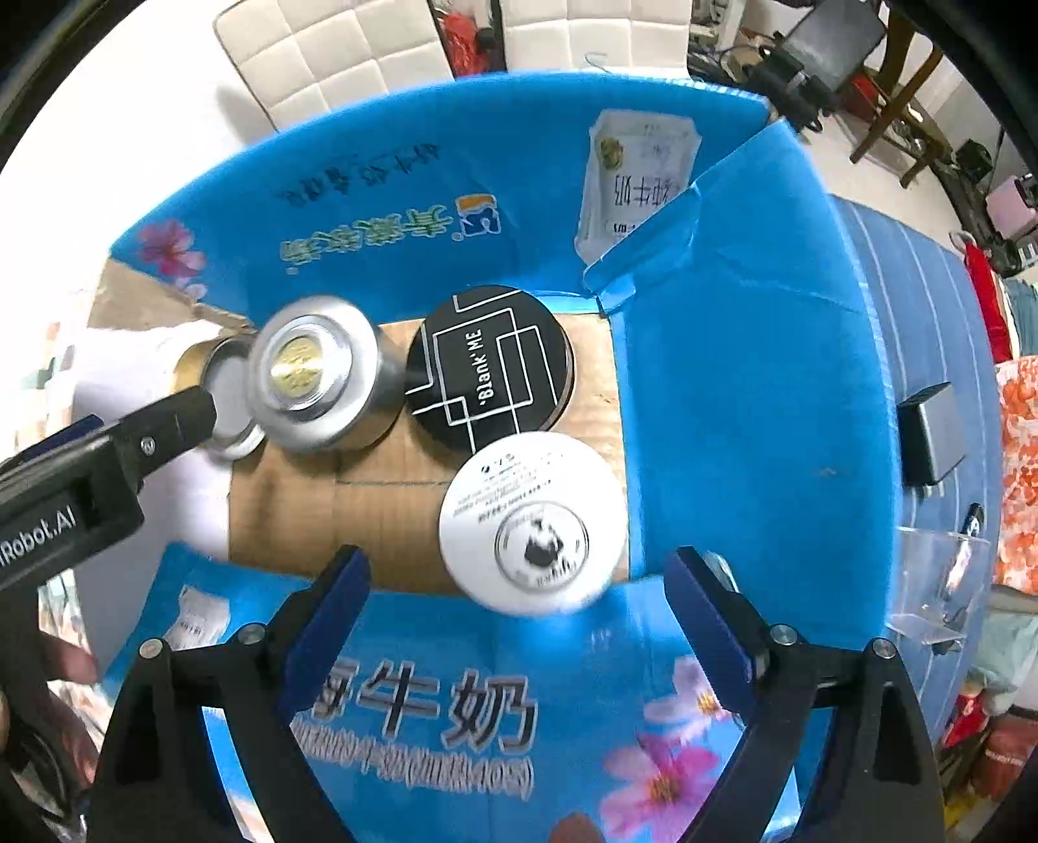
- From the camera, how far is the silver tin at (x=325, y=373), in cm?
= 14.7
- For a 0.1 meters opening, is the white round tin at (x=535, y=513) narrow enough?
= yep
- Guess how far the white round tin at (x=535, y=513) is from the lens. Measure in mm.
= 140
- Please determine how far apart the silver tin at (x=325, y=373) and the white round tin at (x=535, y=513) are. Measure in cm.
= 9.9
